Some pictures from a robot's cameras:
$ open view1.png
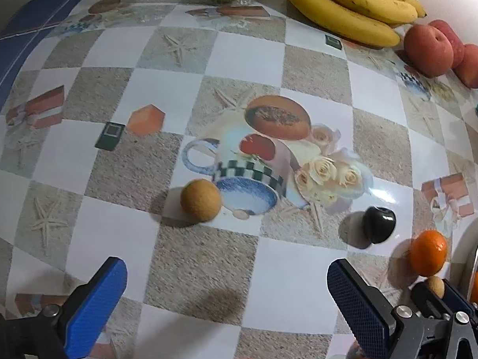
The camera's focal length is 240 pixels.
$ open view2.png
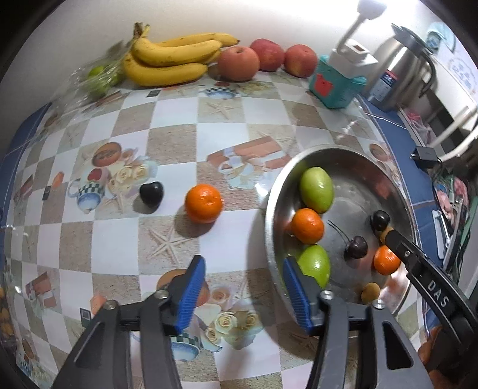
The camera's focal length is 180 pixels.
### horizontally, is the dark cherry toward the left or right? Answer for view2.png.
Left.

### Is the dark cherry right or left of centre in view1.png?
Right.

